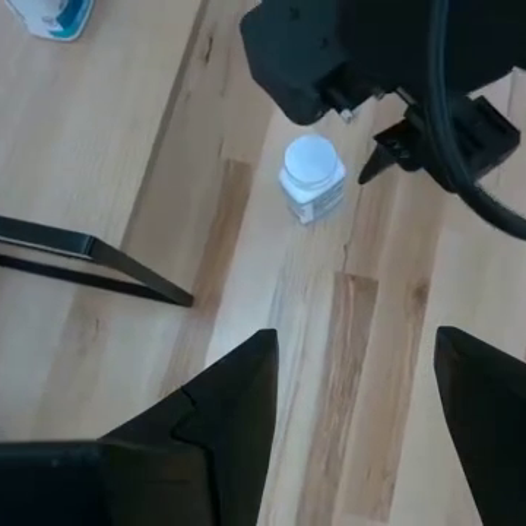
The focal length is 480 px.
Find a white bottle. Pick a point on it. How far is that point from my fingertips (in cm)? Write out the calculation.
Where the fingertips would meet: at (356, 351), depth ≈ 11.0 cm
White bottle: at (313, 170), depth ≈ 35.4 cm
Forward = object depth − fingertip depth = 35.4 − 11.0 = 24.4 cm
Right of the fingertips ≈ -0.9 cm
Down from the fingertips ≈ -9.2 cm
Distance = √(forward² + right² + down²) = √(24.4² + (-0.9)² + (-9.2)²) = 26.1 cm
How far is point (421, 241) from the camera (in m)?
0.425
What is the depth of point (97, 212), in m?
0.280
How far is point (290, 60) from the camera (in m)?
0.202
